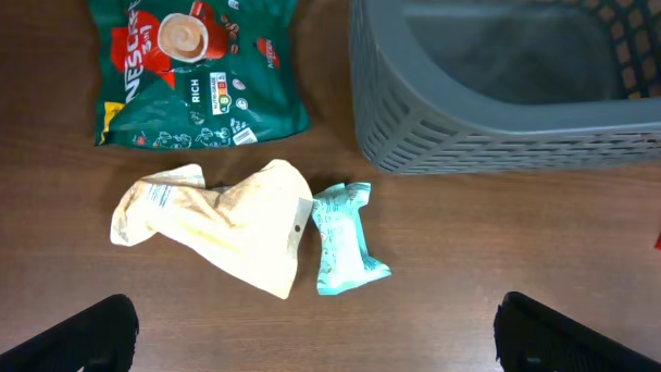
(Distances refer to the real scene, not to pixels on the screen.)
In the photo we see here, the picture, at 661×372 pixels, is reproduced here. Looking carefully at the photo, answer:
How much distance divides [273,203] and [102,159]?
0.214 meters

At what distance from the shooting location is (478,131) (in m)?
0.151

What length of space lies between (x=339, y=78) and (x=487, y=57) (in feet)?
0.645

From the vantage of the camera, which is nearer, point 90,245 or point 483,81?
point 90,245

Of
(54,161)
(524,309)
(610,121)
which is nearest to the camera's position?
(524,309)

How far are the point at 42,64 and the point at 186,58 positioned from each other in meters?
0.214

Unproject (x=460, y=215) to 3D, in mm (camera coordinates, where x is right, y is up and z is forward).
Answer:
(163, -38, 443)

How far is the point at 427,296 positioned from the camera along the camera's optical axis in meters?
0.418

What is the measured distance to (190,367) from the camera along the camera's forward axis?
37.5 centimetres

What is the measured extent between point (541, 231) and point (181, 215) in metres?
0.440

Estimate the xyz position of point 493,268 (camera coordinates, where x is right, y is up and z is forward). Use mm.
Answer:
(200, -101, 434)

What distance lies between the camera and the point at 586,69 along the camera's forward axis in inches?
18.65

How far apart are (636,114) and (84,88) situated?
524mm

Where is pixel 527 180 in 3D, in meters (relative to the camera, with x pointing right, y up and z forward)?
(0.260, 0.008, 0.464)

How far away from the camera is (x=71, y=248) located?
0.388 metres

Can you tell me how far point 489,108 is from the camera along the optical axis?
5.95 inches

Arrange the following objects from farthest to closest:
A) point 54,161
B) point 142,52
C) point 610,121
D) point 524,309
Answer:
1. point 54,161
2. point 142,52
3. point 610,121
4. point 524,309

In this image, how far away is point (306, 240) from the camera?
0.416 metres

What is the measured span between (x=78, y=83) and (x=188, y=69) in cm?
17.5

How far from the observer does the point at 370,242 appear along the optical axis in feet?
1.393

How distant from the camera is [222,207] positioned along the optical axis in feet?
1.271

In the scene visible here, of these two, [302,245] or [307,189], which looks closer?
[307,189]

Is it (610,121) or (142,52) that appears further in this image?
(142,52)
